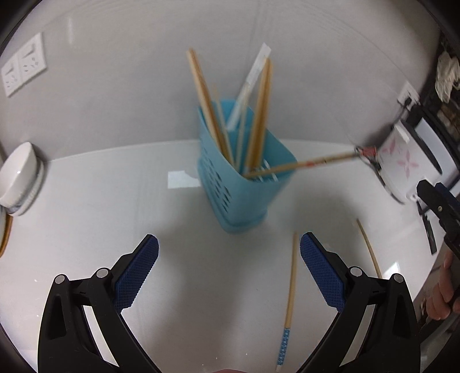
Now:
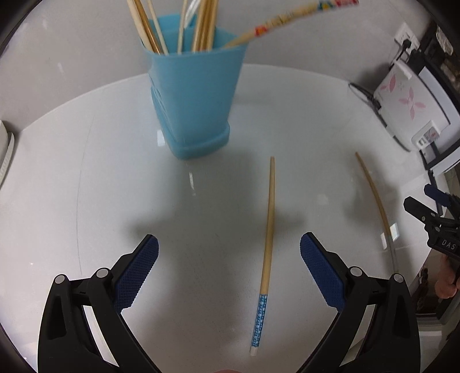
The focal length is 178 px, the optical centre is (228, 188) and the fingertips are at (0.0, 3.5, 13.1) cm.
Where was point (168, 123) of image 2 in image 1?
[218, 202]
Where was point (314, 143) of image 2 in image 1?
[326, 216]
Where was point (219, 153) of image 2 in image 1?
[257, 231]
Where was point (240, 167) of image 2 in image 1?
[272, 240]
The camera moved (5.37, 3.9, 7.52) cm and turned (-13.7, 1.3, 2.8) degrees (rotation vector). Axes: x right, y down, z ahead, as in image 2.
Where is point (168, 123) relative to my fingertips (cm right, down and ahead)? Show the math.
Same point in image 1: (218, 202)
Lens distortion: too large to triangulate
Depth by eye: about 16.3 cm
Right of the camera: about -6.0 cm
Down from the camera: about -6.5 cm
Offset = (right, down, depth) - fingertips = (-6.0, -6.5, 16.3) - (0.0, 3.5, 13.1) = (-6.0, -10.0, 3.2) cm
Between the fingers? no
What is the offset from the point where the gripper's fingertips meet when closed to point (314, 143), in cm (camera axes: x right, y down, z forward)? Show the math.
Same point in image 1: (326, 216)
Lens distortion: too large to triangulate
Depth by eye: about 24.8 cm
Right of the camera: about 13.5 cm
Down from the camera: about -7.1 cm
Offset = (right, down, depth) - fingertips = (13.5, -7.1, 24.8) - (0.0, 3.5, 13.1) = (13.5, -10.6, 11.7) cm
Between the fingers? no
